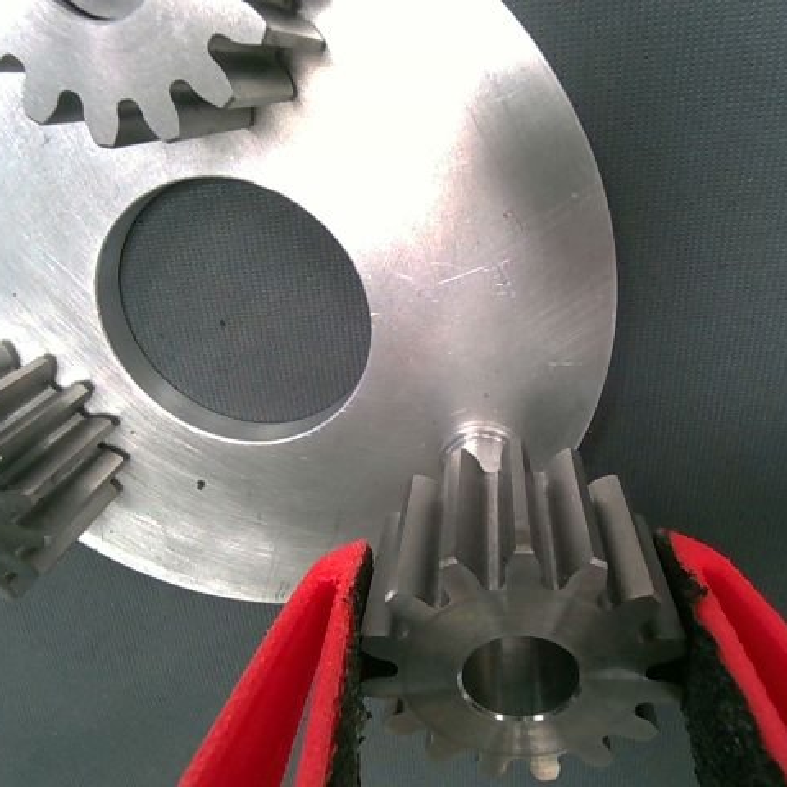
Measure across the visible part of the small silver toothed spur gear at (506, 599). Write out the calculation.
Real span ≈ 4.0 cm
Opposite edges: (373, 573), (682, 635)
Apparent span = √((682 − 373)² + (635 − 573)²) = 315 px
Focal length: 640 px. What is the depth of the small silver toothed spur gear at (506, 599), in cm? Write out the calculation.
Distance from the camera = focal length × real span / apparent span = 640 × 4.0 / 315 = 8.1 cm
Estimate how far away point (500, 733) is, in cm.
8.5
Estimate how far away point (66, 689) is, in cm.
17.2
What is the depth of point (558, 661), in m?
0.085
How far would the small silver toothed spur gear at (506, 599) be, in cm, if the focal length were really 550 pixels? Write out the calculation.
Distance from the camera = focal length × real span / apparent span = 550 × 4.0 / 315 = 7.0 cm
